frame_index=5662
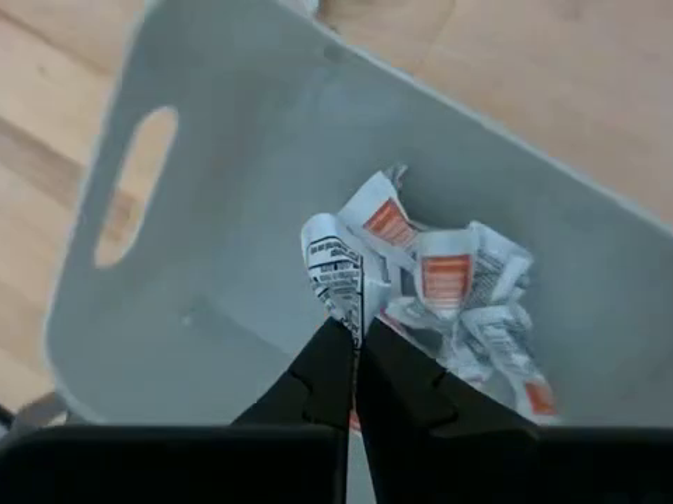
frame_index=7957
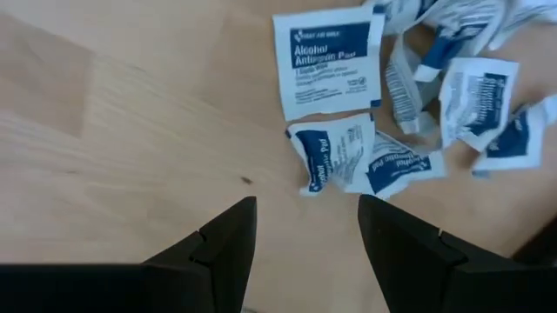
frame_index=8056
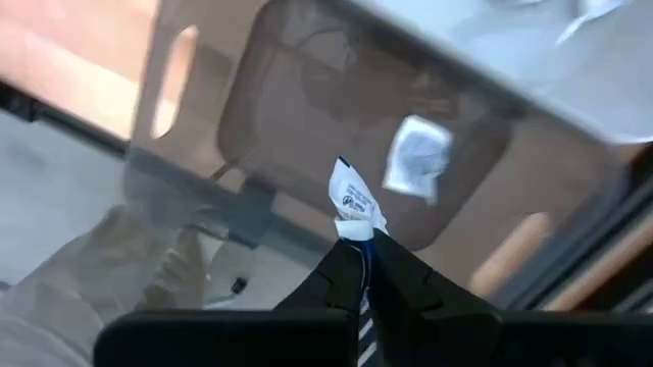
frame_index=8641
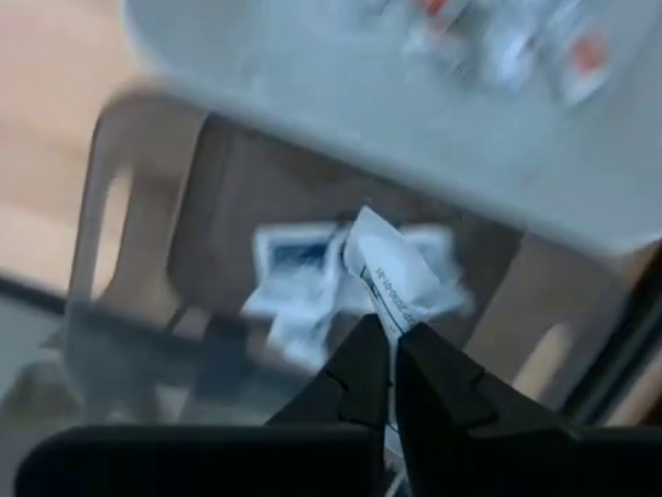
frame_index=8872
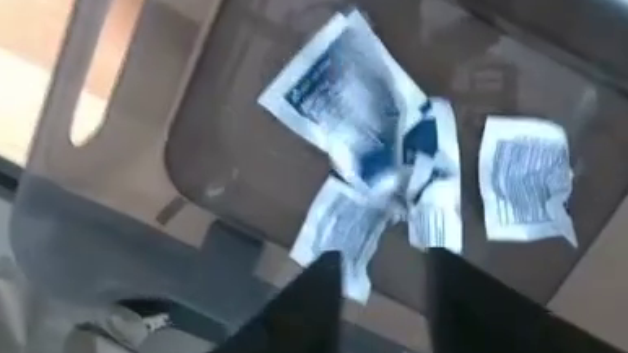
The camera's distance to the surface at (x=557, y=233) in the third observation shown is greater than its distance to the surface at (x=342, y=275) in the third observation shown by sixteen centimetres.
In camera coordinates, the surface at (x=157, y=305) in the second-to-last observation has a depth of twenty-seven centimetres.
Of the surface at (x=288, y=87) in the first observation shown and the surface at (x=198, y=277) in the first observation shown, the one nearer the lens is the surface at (x=288, y=87) in the first observation shown.
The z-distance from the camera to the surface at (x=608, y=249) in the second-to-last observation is sixteen centimetres.
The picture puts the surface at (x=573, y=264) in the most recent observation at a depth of twenty-one centimetres.
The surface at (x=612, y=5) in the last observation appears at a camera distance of eighteen centimetres.
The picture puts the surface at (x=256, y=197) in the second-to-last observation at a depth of twenty-four centimetres.
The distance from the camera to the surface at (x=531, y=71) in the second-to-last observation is twenty centimetres.
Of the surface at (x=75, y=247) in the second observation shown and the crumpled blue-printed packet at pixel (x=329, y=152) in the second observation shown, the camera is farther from the surface at (x=75, y=247) in the second observation shown.
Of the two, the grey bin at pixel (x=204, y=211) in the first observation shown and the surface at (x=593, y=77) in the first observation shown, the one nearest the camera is the surface at (x=593, y=77) in the first observation shown.
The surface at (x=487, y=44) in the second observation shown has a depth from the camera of thirteen centimetres.
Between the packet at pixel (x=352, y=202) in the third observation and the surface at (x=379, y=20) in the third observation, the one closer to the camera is the packet at pixel (x=352, y=202) in the third observation.
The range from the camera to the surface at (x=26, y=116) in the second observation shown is fourteen centimetres.
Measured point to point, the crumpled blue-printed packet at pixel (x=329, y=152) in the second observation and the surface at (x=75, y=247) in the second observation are seventeen centimetres apart.
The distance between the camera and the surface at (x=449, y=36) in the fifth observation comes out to nineteen centimetres.
